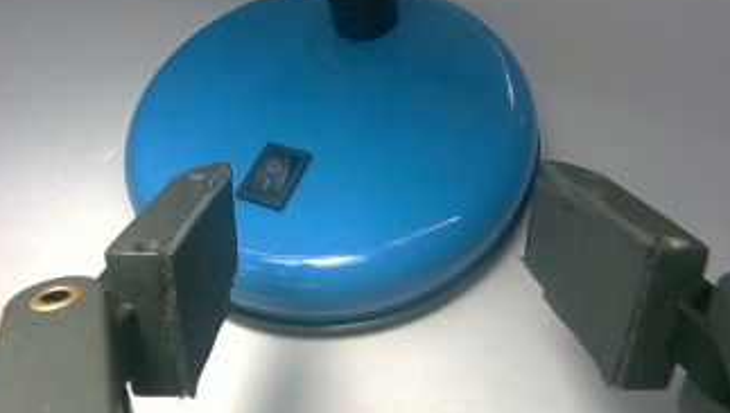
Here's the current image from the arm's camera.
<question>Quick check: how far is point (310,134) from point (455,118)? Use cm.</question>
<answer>4.5 cm</answer>
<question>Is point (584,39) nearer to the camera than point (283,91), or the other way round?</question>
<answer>Point (283,91)</answer>
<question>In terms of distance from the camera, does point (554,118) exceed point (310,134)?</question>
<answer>Yes</answer>
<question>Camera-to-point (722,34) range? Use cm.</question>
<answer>19.6 cm</answer>
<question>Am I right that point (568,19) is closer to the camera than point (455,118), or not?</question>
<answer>No</answer>
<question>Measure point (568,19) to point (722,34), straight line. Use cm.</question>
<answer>5.7 cm</answer>
